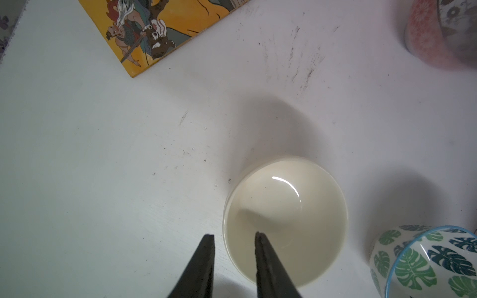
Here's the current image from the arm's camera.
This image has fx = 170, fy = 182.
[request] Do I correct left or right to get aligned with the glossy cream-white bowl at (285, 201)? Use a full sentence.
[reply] To line up with the glossy cream-white bowl at (285, 201), the gripper must shift right.
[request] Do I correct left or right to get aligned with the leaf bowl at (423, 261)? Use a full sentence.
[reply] To line up with the leaf bowl at (423, 261), the gripper must shift right.
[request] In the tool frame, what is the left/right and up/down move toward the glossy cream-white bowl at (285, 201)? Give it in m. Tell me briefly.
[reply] You'd move 0.058 m right and 0.053 m down.
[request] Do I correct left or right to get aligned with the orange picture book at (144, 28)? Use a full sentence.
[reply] To line up with the orange picture book at (144, 28), the gripper must shift left.
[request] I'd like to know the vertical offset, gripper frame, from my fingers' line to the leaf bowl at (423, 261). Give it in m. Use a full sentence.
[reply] In the gripper's own frame, the leaf bowl at (423, 261)'s up/down displacement from the approach line is 0.114 m down.
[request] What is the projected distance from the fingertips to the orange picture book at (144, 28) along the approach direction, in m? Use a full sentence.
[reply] Counting only the direction the gripper points, the orange picture book at (144, 28) is ahead of the jaw tips by 0.146 m.
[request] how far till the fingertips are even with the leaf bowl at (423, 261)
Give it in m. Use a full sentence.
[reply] Ignoring sideways offset, the leaf bowl at (423, 261) is ahead of the fingertips along the gripper's pointing direction by 0.057 m.
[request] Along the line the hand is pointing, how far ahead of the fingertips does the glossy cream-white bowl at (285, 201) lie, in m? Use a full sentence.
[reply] Moving straight along its axis, the tool tip reaches the level of the glossy cream-white bowl at (285, 201) after 0.085 m.
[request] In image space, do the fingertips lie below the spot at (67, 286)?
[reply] No.
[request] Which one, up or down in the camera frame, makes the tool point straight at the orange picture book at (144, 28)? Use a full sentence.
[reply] Aiming the end effector at the orange picture book at (144, 28) requires, in the camera image, a move up.
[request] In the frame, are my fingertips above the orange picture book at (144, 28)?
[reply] No.
